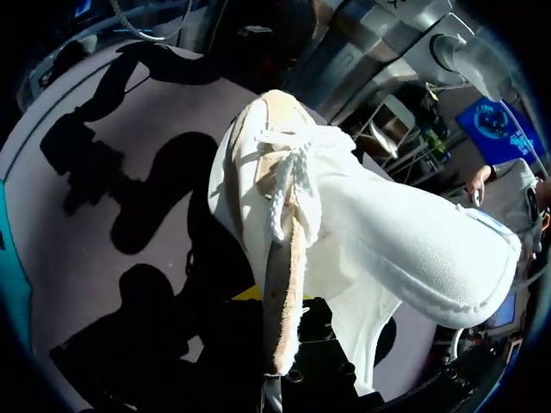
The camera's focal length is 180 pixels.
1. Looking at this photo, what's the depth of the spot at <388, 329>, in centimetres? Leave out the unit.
26.1
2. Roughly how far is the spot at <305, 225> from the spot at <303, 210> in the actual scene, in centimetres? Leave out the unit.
0.6
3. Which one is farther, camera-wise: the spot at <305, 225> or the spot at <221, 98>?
spot at <221, 98>
